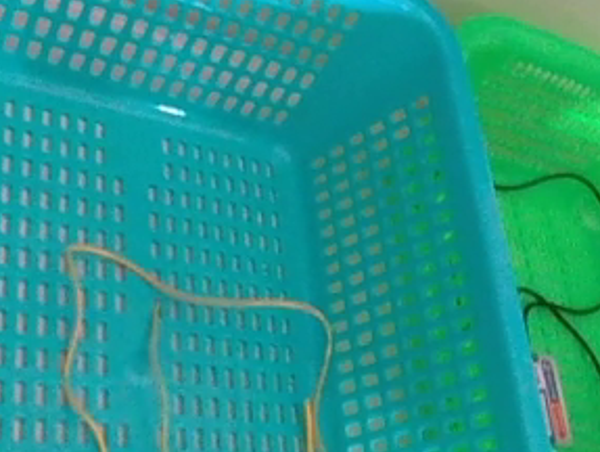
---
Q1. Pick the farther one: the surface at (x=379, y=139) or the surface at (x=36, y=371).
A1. the surface at (x=379, y=139)

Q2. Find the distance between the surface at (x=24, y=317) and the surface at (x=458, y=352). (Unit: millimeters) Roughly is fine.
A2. 187 mm

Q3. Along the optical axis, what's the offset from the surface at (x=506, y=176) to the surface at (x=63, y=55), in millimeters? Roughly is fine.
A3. -182 mm

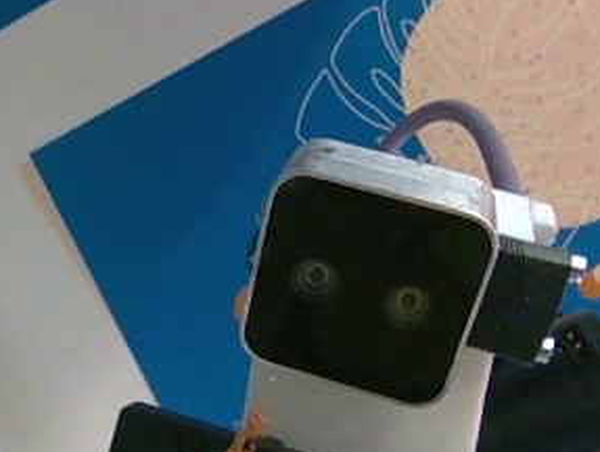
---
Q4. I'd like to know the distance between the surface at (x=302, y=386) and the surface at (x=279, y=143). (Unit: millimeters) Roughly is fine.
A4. 578 mm

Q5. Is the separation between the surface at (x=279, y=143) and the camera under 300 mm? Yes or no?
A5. no

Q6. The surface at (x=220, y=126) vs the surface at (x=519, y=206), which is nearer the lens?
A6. the surface at (x=519, y=206)

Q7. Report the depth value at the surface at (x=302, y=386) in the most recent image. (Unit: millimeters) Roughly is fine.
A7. 168 mm

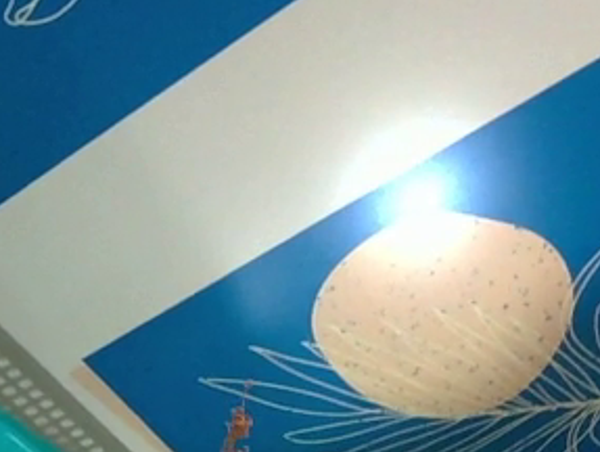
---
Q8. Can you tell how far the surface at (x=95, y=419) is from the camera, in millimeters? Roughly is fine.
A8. 595 mm

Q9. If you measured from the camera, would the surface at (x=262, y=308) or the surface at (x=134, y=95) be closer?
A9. the surface at (x=134, y=95)

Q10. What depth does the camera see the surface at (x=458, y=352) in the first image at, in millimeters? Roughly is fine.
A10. 361 mm

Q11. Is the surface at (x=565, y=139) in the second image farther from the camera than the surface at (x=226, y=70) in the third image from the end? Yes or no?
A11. yes

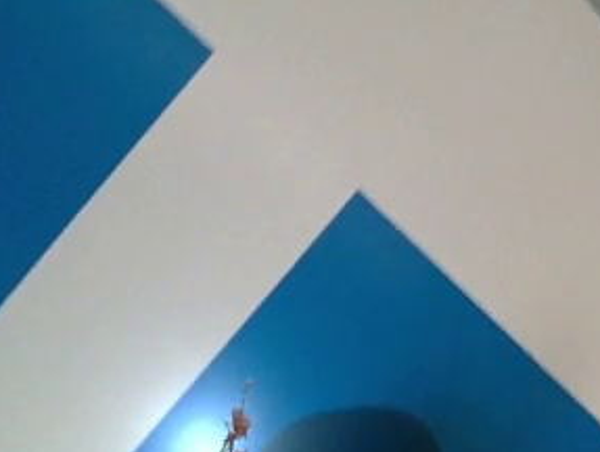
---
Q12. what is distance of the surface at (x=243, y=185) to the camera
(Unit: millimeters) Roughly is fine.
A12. 492 mm

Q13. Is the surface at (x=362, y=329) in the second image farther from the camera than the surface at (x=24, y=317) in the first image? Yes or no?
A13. no

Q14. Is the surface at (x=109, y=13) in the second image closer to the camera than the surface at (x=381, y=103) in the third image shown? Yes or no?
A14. no

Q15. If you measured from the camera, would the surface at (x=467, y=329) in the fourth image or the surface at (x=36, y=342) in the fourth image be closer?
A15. the surface at (x=36, y=342) in the fourth image

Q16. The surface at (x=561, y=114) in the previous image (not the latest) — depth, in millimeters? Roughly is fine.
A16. 497 mm

